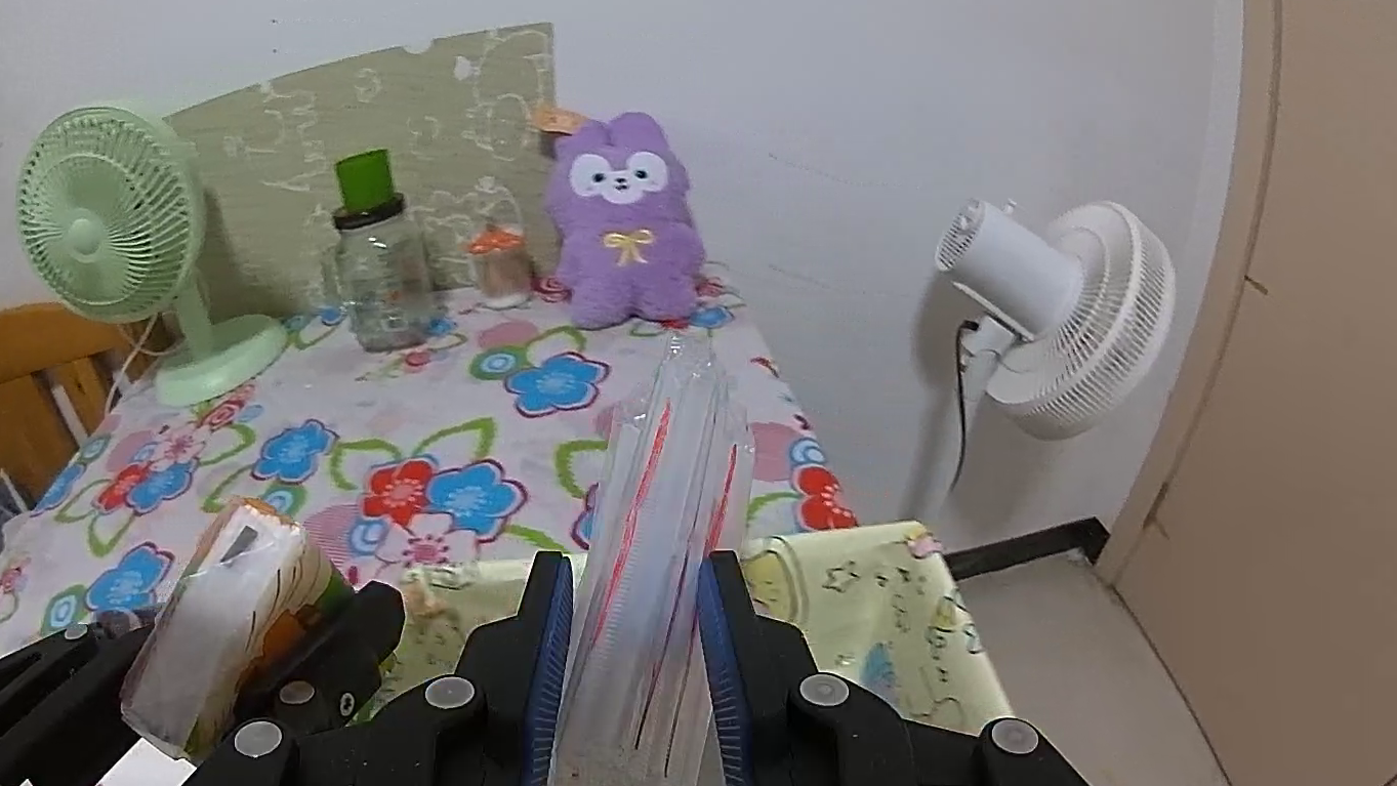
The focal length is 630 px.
**Keeping the camera still, which direction would the white fan @ 1078,299 have to move to be centred left-to-right in the image? Answer left or right.**
left

**In the picture, would the green fan @ 111,202 be moved right or left to get to the white fan @ 1078,299?**
right

**Which side of the purple plush is the green fan @ 111,202 on in the image, left or right?**
left

**Does the purple plush exceed the width that fits between gripper fingers opened to 74mm? Return a boolean.**
true

